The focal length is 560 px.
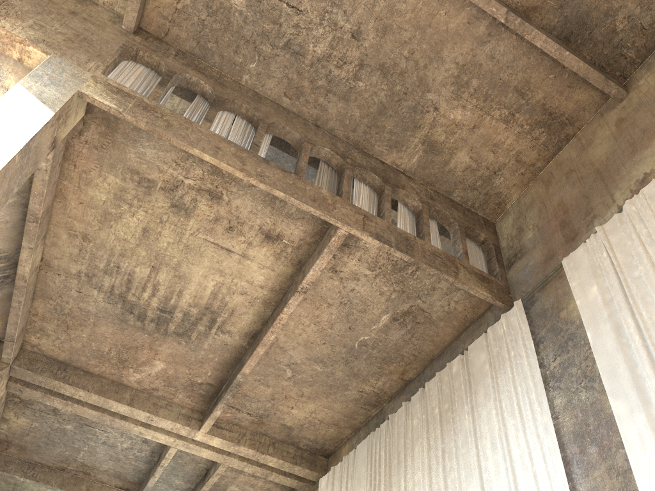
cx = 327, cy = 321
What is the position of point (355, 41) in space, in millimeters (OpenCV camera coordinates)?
(502, -4931, 9908)

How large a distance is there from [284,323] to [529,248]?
194 inches

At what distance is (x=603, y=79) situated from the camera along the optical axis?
9668 mm

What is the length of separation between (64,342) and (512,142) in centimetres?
1056

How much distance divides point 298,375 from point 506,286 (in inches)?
200

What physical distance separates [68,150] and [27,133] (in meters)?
2.50

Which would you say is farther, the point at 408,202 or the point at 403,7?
the point at 408,202

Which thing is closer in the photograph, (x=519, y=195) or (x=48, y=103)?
(x=48, y=103)

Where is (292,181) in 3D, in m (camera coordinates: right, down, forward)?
(-0.58, -2.31, 9.32)

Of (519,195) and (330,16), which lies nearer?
(330,16)

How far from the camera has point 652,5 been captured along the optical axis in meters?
9.16

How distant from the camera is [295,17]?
9711 millimetres

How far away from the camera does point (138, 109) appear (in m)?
8.48

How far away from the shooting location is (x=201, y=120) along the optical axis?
975cm

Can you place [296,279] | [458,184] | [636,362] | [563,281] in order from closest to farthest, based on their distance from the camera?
1. [636,362]
2. [563,281]
3. [296,279]
4. [458,184]

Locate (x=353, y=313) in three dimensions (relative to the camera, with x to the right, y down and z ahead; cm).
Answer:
(53, -16, 1149)

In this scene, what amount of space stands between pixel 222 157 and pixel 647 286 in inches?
252

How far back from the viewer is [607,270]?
8.27 m

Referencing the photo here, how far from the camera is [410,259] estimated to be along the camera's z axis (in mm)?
9696

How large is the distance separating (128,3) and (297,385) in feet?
27.1

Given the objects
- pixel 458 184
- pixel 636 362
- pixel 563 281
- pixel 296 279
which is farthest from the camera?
pixel 458 184

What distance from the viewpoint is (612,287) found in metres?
8.04

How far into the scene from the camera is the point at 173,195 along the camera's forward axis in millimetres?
9853
